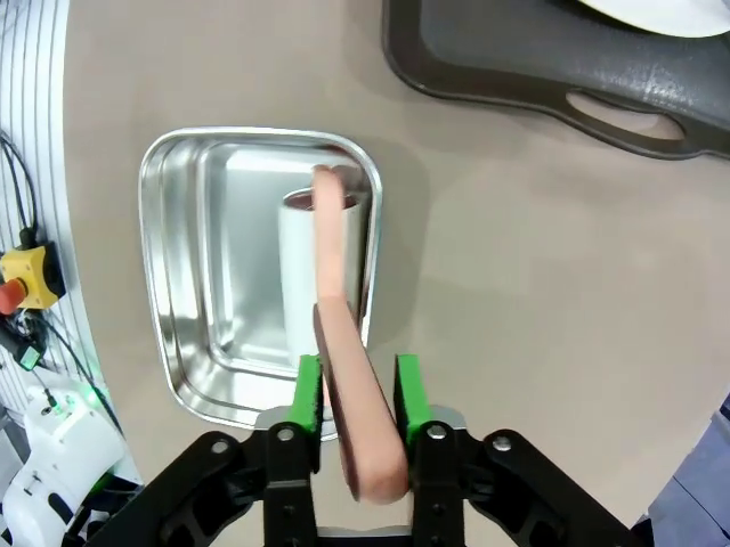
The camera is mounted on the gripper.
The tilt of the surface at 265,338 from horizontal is 1 degree.
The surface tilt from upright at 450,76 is 35 degrees.
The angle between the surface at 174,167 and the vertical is 4 degrees.
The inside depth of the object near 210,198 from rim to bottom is 6 cm.
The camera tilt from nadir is 23 degrees.
